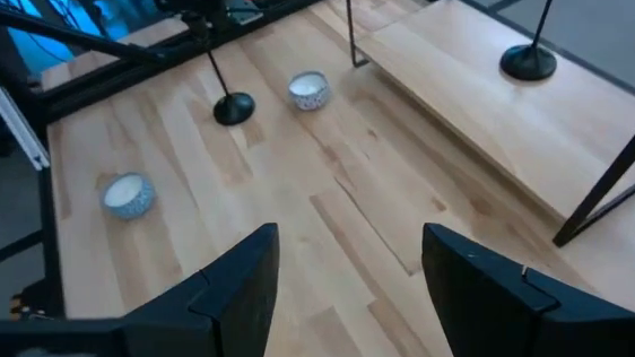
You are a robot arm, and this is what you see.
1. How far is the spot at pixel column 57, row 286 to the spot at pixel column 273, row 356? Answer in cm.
30.0cm.
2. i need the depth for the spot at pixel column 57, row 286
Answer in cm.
46.2cm.
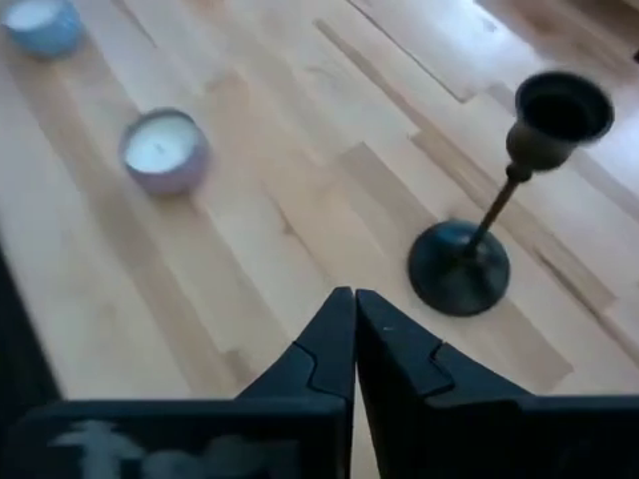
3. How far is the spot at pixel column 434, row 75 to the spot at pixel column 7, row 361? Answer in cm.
39.3cm.
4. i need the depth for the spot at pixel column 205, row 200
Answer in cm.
33.5cm.
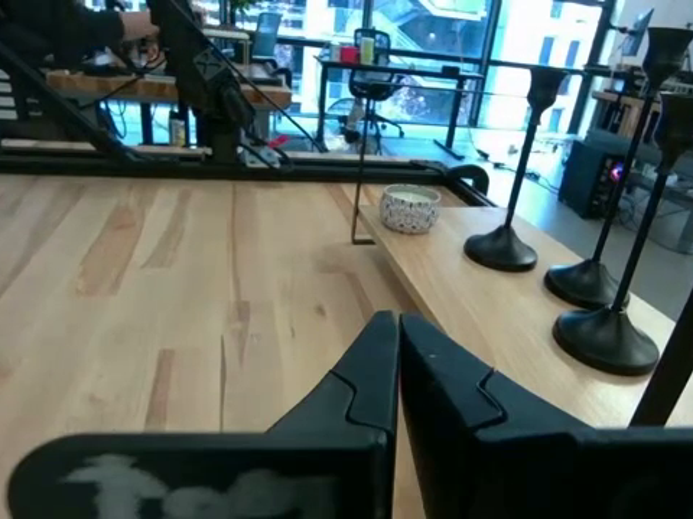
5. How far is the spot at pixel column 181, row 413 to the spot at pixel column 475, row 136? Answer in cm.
435.4cm.
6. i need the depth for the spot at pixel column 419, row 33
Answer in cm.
384.3cm.
